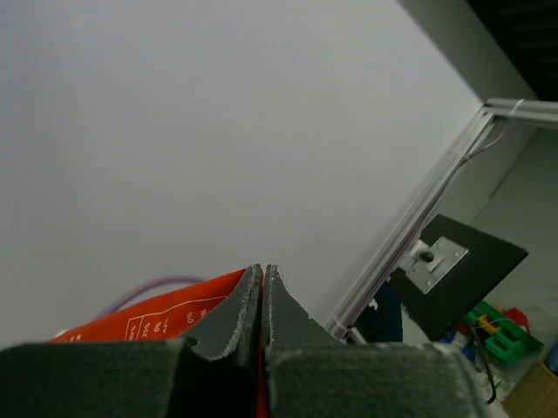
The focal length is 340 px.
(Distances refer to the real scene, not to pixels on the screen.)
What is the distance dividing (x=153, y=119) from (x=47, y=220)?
205 mm

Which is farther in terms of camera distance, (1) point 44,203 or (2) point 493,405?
(2) point 493,405

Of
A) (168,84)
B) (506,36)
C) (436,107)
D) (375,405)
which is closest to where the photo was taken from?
(375,405)

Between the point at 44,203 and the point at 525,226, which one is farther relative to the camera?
the point at 525,226

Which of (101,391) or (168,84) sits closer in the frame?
(101,391)

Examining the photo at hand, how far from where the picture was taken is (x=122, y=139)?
1.480 feet

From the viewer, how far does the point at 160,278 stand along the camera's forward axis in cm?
54.4

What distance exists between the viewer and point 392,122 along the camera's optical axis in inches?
21.31

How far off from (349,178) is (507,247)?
26.5cm

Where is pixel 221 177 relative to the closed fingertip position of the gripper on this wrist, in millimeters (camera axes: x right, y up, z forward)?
(-86, 76, 357)

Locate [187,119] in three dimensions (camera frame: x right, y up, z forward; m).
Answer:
(-0.132, 0.126, 0.462)

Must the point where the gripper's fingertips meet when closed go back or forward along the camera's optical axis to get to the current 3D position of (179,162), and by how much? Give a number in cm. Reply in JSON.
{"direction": "forward", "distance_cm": 33.3}

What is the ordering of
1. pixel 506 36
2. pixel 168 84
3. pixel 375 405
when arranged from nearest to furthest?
pixel 375 405
pixel 168 84
pixel 506 36

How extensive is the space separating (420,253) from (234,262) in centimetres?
33.9

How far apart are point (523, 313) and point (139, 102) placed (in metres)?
2.371

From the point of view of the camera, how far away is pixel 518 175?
2.139m

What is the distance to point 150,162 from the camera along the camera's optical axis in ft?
1.546

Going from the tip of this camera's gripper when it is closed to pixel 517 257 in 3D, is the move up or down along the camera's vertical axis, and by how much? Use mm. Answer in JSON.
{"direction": "down", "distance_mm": 42}

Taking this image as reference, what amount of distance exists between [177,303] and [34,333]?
0.544 meters

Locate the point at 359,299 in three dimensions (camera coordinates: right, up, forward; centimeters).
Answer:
(14.0, -16.3, 63.5)

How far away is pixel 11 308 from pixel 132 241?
20.9 cm

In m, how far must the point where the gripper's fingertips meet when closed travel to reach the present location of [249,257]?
0.429

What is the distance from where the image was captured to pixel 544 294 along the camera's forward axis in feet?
6.329

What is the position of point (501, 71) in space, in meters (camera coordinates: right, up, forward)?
(1.282, 0.828, 1.983)

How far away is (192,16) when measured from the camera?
1.371ft

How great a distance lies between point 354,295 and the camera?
2.108ft

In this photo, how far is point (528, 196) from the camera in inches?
81.28
